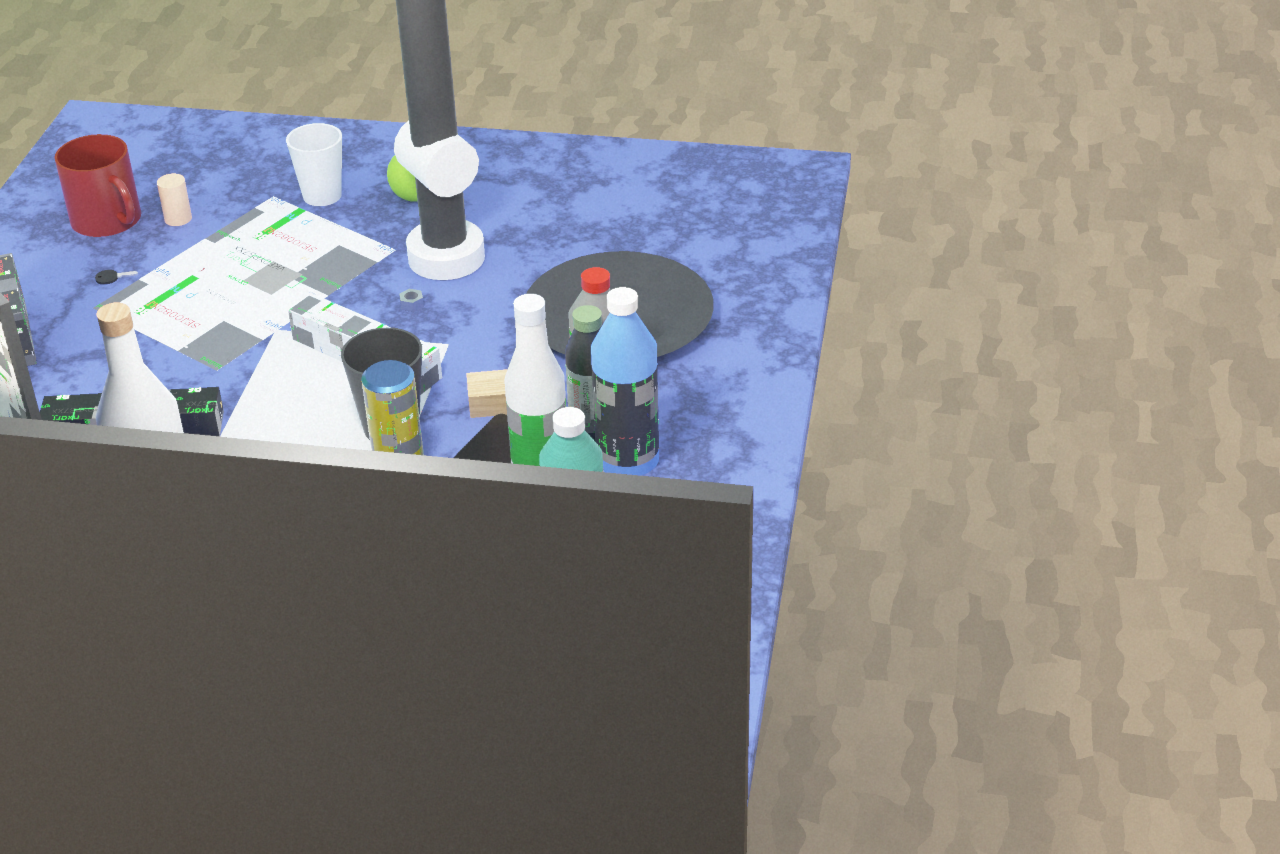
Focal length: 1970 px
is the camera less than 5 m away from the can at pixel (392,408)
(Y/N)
Y
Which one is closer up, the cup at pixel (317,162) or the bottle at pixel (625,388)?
The bottle
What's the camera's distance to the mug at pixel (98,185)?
2.39 m
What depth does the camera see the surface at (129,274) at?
2.37 m
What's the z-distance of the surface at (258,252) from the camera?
2.40 m
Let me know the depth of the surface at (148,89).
4.17 m
